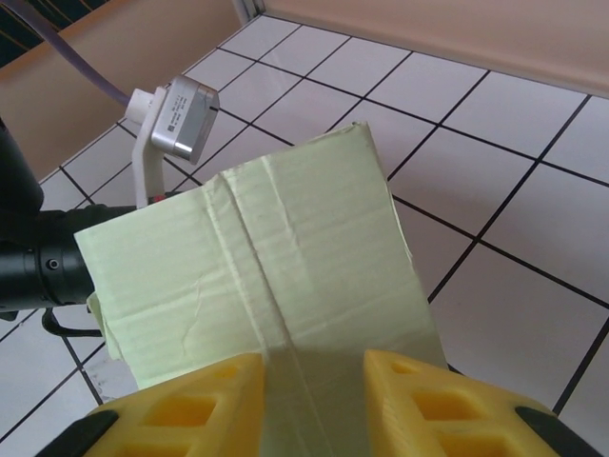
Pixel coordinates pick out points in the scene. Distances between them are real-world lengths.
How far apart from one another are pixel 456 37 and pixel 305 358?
1.575ft

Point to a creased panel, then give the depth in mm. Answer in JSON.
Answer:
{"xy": [276, 257], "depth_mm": 94}

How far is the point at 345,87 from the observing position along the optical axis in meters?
0.460

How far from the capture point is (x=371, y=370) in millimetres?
81

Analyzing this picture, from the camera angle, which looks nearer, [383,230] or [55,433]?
[383,230]

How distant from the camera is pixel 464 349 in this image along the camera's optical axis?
261mm

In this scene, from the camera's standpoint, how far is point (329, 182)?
0.319 ft

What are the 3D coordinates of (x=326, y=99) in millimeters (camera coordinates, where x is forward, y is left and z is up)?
(457, -28, 162)

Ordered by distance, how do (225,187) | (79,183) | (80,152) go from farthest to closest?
(80,152), (79,183), (225,187)

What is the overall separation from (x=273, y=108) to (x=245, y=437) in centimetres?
44.8

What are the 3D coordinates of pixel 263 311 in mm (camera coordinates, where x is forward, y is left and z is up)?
(93, 10, -20)

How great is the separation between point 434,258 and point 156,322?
10.02 inches

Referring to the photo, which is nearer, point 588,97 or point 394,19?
point 588,97

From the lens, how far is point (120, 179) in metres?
0.474

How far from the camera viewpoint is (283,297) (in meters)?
0.093

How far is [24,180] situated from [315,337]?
0.172 meters

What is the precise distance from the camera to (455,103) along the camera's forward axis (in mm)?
397

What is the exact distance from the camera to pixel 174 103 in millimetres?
202
